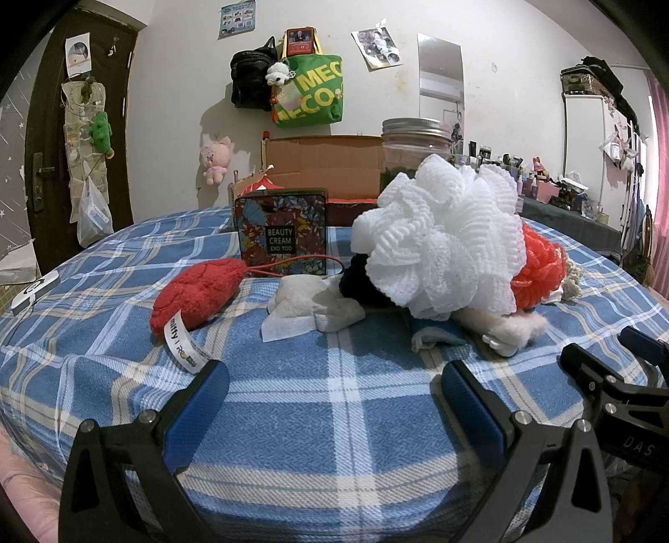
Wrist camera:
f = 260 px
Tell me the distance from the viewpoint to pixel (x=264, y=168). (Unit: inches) around 17.9 inches
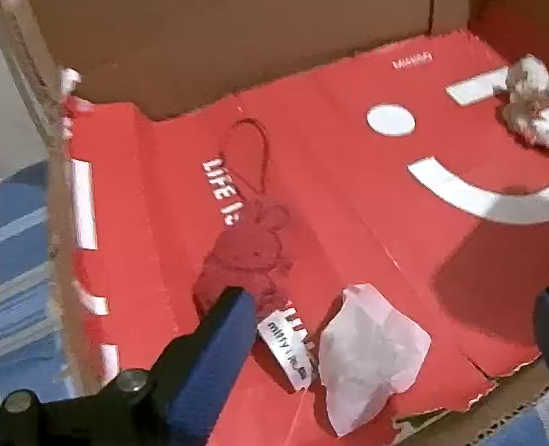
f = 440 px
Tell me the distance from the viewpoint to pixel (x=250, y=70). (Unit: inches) around 12.0 inches
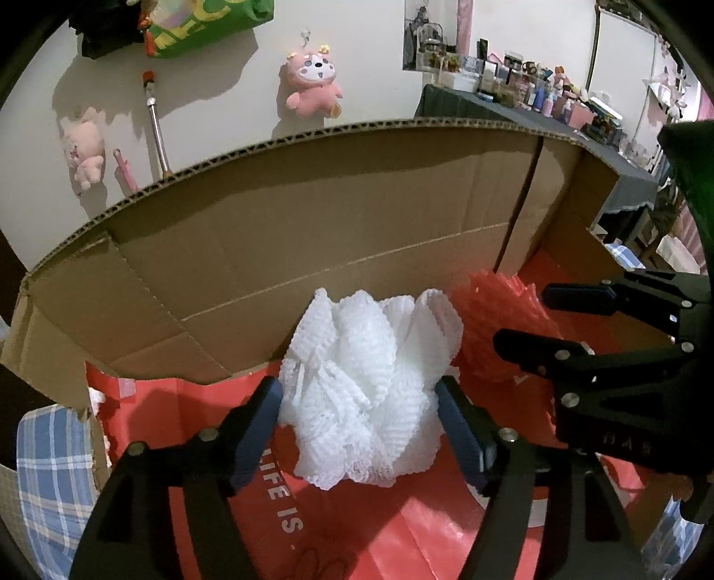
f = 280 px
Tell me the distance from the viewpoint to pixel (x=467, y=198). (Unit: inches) around 5.1 inches
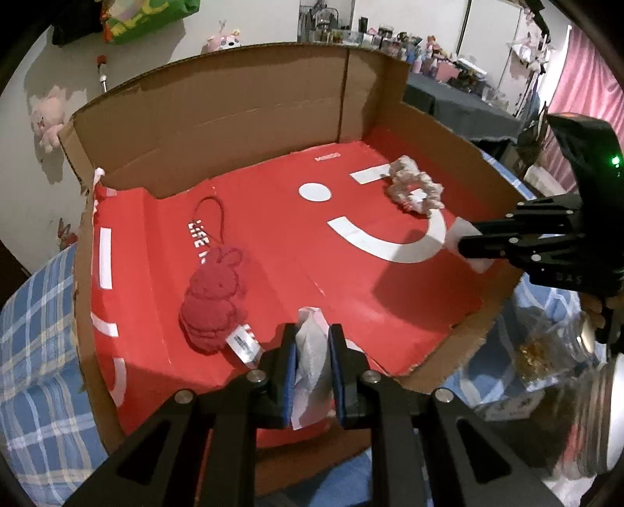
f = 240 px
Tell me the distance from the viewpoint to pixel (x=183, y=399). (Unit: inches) around 2.3 inches
